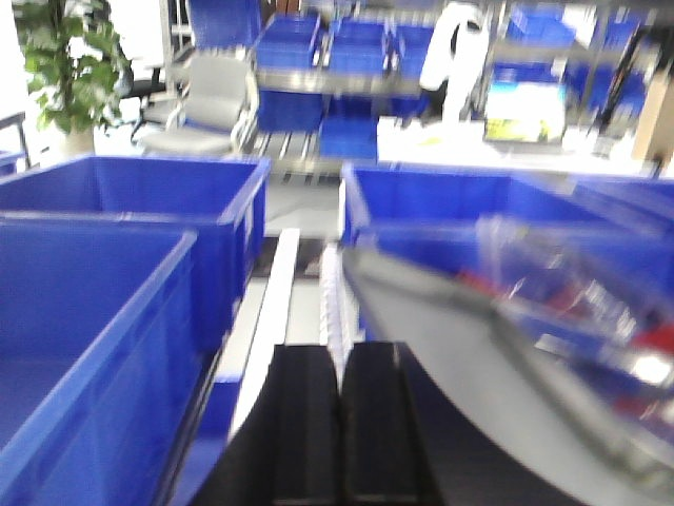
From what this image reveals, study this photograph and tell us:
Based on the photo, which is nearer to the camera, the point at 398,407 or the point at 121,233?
the point at 398,407

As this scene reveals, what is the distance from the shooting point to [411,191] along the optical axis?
99.2 centimetres

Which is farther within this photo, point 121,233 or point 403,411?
point 121,233

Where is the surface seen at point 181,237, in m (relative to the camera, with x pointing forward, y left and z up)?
(0.564, 0.166, -0.001)

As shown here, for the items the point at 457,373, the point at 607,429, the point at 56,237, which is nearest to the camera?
the point at 607,429

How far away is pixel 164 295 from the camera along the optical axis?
1.508 ft

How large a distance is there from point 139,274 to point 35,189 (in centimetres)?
39.9

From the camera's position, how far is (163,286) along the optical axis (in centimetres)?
45.1

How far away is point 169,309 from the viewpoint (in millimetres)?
486

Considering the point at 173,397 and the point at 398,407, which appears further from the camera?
the point at 173,397

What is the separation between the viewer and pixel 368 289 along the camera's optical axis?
0.537m

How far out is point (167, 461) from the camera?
46.5 cm

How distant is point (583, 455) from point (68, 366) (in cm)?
49.4

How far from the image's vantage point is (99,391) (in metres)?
0.321

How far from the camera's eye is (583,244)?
25.14 inches

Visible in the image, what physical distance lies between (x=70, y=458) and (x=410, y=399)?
26.9 centimetres

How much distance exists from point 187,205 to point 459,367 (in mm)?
671

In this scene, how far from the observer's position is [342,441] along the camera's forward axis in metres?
0.090

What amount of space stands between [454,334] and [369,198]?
1.715ft

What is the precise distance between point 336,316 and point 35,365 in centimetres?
34.0

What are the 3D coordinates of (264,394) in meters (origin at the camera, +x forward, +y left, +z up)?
(0.102, 0.014, -0.031)

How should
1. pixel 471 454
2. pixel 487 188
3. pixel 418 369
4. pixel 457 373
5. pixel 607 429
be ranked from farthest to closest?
pixel 487 188, pixel 457 373, pixel 607 429, pixel 418 369, pixel 471 454

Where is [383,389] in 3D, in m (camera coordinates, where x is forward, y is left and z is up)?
(0.103, -0.010, -0.030)
